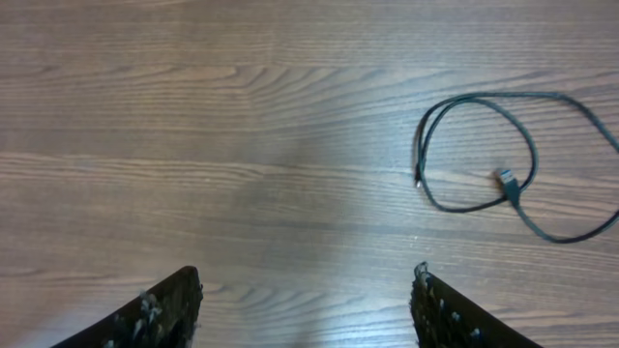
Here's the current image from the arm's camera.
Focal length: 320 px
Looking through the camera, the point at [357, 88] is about 15.2 in away.
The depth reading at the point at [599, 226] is 14.3 in.
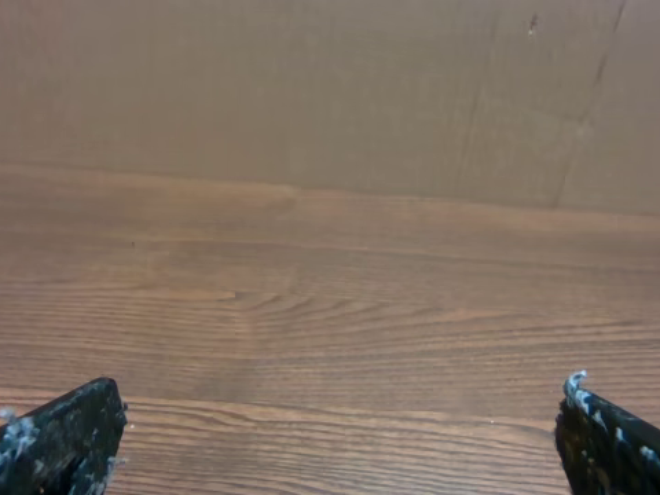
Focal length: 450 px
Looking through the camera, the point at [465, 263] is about 18.7 in away.
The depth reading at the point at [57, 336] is 13.5 in.
